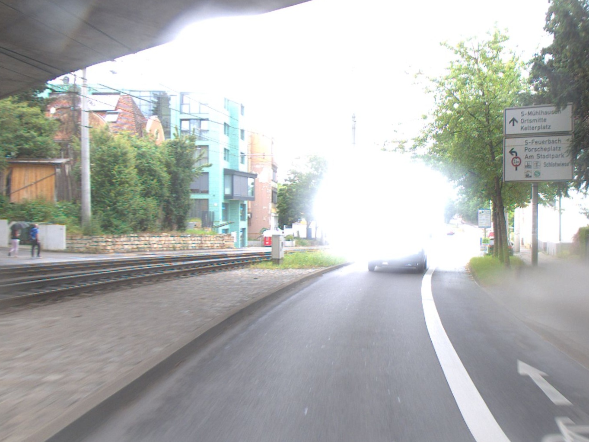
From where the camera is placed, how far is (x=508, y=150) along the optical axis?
20.3 metres

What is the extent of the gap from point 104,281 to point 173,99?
63.7 metres

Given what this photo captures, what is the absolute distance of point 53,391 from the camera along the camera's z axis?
18.9 ft

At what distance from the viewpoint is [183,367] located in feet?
23.7

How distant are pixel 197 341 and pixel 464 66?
1982cm

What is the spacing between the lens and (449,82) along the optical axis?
2304 centimetres

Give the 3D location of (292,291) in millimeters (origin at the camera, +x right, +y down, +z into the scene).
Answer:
(-41, 1509, 15812)

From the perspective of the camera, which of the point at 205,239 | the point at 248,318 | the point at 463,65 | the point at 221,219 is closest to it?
the point at 248,318

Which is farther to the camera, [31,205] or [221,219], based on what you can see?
[221,219]

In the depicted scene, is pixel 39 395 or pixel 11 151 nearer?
pixel 39 395

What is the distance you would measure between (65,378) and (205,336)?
2709 mm

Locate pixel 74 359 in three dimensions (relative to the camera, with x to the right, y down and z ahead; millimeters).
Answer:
(-2206, 1327, 7147)

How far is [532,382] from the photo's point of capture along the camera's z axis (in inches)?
268

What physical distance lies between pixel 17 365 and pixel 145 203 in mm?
46662

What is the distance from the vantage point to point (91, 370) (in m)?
6.53

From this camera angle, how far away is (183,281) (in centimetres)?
1767

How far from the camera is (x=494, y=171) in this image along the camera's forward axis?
77.5 ft

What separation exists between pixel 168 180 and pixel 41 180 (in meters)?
9.94

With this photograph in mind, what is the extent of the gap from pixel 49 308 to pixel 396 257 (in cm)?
1419

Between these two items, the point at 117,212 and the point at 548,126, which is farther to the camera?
the point at 117,212

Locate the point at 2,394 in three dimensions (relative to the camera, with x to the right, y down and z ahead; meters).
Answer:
(-2.32, 1.31, 5.69)

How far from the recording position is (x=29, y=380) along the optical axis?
625 cm

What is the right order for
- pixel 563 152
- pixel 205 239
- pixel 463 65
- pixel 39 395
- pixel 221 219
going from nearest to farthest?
pixel 39 395, pixel 563 152, pixel 463 65, pixel 205 239, pixel 221 219
